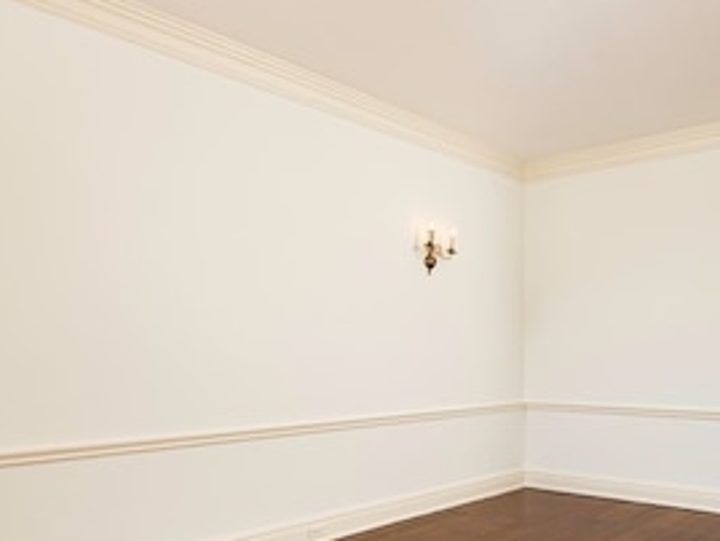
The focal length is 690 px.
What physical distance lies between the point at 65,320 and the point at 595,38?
9.94ft

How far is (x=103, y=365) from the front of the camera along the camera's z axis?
11.7 ft

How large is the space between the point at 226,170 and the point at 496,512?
2.97 metres

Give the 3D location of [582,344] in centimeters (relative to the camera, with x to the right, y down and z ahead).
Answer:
(191, 63, 557)

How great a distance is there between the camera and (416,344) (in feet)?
16.5

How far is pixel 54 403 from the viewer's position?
3.40m

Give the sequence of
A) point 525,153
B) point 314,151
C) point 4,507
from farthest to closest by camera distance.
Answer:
1. point 525,153
2. point 314,151
3. point 4,507

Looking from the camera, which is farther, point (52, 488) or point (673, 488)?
point (673, 488)

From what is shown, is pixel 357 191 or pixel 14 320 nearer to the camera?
pixel 14 320

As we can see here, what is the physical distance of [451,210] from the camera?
17.9 ft

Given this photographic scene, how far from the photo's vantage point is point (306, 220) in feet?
14.7

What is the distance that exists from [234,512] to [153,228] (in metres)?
1.59

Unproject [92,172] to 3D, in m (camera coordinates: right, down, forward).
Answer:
(-1.21, -0.42, 3.67)

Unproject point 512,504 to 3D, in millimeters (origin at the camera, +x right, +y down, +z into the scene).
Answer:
(1217, 1853, 5070)

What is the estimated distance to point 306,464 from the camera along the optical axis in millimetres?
4246

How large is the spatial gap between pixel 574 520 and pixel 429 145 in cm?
296

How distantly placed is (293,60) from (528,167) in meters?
2.58

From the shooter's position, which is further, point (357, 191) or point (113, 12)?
point (357, 191)

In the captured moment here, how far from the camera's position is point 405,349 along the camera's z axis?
4.97 metres

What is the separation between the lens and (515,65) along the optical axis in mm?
4192

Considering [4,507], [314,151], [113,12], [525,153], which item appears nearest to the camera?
[4,507]

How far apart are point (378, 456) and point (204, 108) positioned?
7.84 ft

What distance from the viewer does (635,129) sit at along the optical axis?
5125mm
